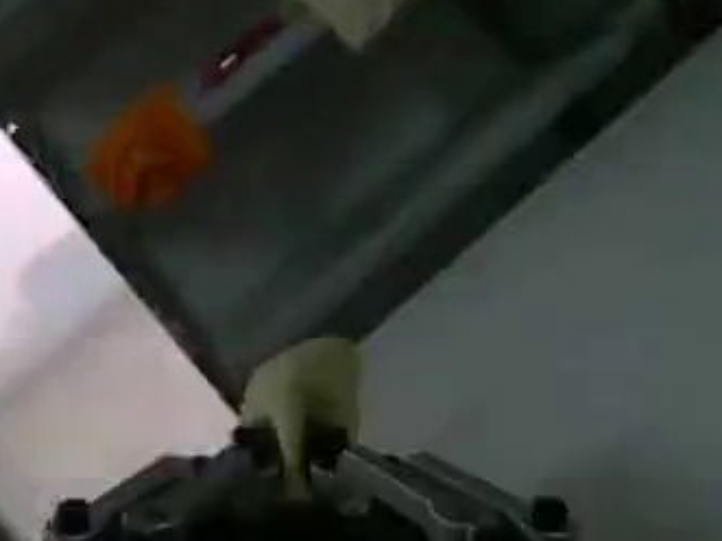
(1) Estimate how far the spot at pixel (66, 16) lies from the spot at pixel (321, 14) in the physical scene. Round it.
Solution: Estimated: 20 in.
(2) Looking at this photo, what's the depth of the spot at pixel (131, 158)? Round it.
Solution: Maybe 43 in.
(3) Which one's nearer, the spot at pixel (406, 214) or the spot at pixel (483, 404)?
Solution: That's the spot at pixel (483, 404).
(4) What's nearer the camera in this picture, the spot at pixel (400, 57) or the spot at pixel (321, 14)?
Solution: The spot at pixel (321, 14) is the nearer one.
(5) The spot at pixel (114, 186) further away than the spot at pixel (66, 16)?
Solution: No.
